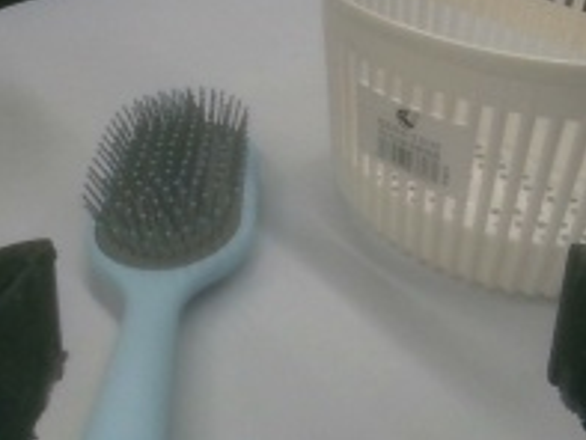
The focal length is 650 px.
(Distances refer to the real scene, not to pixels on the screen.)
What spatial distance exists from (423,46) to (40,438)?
181mm

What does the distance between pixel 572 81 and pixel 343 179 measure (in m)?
0.115

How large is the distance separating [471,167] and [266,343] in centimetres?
9.7

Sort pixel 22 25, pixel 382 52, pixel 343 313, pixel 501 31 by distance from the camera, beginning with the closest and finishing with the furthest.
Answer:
1. pixel 382 52
2. pixel 343 313
3. pixel 501 31
4. pixel 22 25

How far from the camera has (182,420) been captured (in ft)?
0.713

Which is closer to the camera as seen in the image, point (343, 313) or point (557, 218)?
point (557, 218)

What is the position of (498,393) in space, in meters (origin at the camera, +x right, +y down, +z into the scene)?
(0.069, 0.059, 0.224)

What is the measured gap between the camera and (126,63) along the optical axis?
16.68 inches

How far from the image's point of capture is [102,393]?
8.17 inches

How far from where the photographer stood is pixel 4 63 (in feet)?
1.405

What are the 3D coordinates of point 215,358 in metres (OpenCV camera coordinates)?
(-0.029, 0.051, 0.237)

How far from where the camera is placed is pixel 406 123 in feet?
0.755

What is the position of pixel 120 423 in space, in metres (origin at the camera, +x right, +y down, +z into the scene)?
(-0.053, 0.063, 0.194)

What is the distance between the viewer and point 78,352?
0.789ft

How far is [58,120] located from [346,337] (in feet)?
0.746

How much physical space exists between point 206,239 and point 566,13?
0.179 metres

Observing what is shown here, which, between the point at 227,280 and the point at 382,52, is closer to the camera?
the point at 382,52

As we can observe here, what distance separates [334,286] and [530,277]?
0.074 meters

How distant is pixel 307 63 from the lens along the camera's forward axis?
0.414 meters

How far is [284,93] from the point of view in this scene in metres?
0.385

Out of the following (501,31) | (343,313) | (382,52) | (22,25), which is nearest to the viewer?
(382,52)

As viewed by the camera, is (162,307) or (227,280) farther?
(227,280)

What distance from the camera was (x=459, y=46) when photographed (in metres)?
0.199
